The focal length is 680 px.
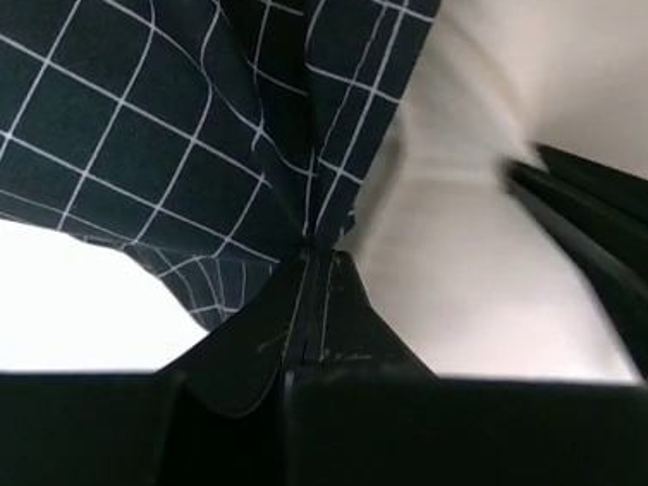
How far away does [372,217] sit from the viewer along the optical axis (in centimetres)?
17.7

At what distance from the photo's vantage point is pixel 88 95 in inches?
5.75

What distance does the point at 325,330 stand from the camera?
0.096 metres

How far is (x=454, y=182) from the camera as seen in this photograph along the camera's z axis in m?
0.173

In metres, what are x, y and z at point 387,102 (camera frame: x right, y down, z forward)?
(0.014, -0.031, 0.147)

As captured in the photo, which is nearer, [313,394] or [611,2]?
[313,394]

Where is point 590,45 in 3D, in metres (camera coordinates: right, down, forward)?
(0.064, -0.048, 0.157)

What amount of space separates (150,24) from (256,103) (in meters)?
0.028

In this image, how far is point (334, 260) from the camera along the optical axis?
0.135 m

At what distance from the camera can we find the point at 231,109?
0.148m

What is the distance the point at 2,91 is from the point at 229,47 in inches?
1.96

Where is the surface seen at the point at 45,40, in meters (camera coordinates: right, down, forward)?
(-0.059, -0.043, 0.142)

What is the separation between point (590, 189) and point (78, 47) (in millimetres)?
113

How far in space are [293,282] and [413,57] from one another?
2.37 inches

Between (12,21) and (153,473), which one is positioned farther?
(12,21)

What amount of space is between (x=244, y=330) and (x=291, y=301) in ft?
0.047

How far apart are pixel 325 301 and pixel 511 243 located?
0.087m

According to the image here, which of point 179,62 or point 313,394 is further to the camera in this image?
point 179,62

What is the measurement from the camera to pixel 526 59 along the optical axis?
158mm

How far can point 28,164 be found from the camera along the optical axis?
152mm

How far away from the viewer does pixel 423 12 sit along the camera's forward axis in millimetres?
141
